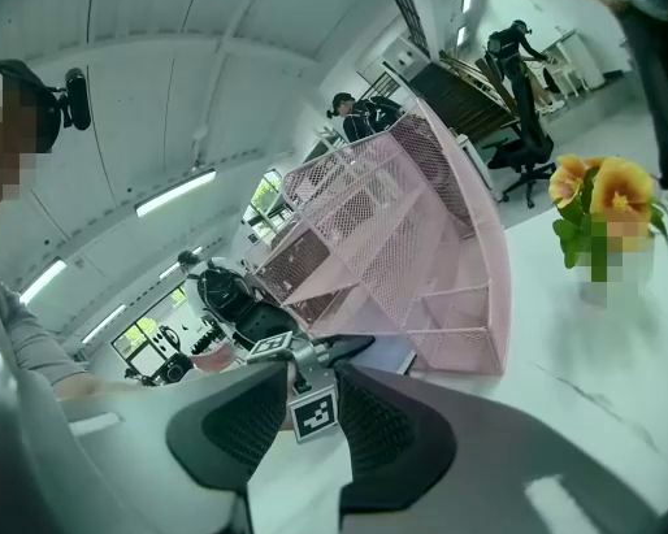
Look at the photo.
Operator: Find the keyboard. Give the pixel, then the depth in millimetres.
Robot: keyboard not found
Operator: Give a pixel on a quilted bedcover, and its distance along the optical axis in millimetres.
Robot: not visible
Operator: Estimate the camera's range to the organizer @ (x=404, y=243). Measure in millimetres.
Robot: 257 mm
Operator: I want to know how far the spot at (x=230, y=354) is from the camera. Measure in millimetres.
Robot: 2726 mm
Operator: the depth at the spot at (x=475, y=385) (millimetres)?
Robot: 172 mm
